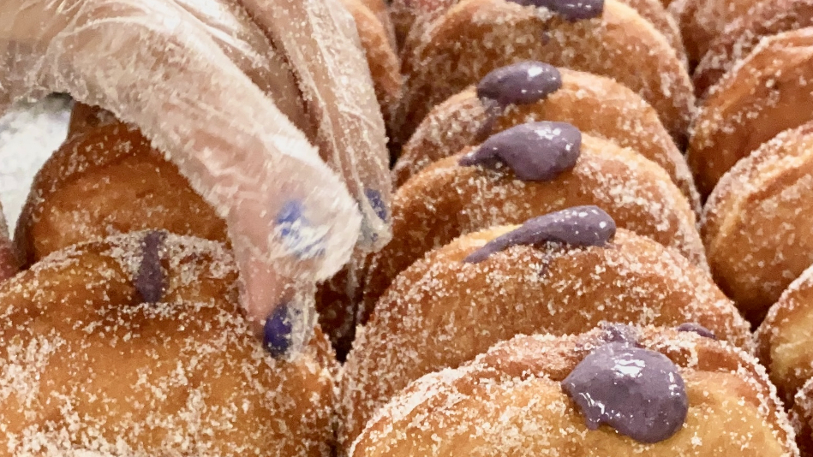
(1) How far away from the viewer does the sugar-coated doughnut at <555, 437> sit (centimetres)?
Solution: about 38.1 centimetres
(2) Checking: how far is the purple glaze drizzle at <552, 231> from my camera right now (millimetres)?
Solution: about 426 millimetres
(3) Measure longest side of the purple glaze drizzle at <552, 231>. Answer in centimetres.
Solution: about 3.5 centimetres
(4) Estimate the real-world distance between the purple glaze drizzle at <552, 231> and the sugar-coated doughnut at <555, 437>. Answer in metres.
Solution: about 0.063 metres
